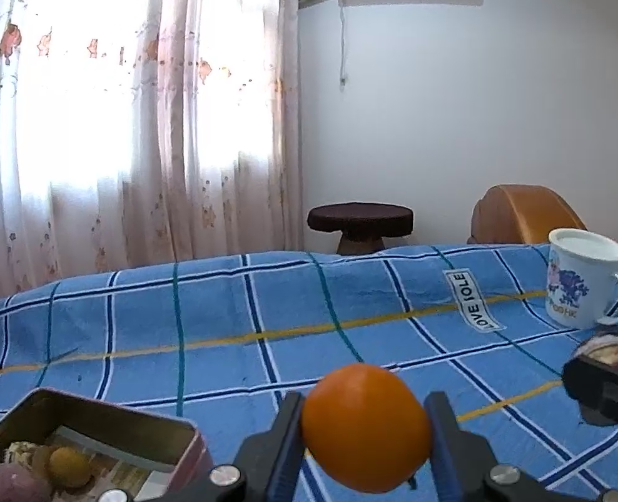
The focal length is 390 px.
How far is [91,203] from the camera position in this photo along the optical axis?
1098 mm

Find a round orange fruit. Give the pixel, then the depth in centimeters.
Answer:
(367, 427), 8.9 centimeters

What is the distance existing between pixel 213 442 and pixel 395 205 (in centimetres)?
220.0

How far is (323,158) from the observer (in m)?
2.577

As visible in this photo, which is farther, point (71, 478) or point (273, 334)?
point (273, 334)

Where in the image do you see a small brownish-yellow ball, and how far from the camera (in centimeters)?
[70, 465], 17.4 centimeters

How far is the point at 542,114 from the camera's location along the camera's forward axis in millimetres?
2036

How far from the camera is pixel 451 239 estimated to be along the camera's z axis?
242.4cm

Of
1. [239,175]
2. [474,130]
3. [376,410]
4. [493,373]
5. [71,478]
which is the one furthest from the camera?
[474,130]

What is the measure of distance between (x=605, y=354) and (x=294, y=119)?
7.932 feet

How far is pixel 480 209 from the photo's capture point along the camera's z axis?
5.887 feet

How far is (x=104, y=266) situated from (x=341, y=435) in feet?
4.153

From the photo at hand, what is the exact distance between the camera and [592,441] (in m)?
0.178

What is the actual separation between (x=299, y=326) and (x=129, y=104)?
1242 mm

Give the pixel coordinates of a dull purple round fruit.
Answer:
[10,501]

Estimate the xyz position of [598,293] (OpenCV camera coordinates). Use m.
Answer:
(0.308, 0.036, 0.323)

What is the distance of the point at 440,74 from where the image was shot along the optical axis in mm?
2209

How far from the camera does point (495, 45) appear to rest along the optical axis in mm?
2034

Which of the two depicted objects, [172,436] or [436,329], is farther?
[436,329]

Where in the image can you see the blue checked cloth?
[251, 329]

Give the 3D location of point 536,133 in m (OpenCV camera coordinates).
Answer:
(1.427, -0.820, 2.082)
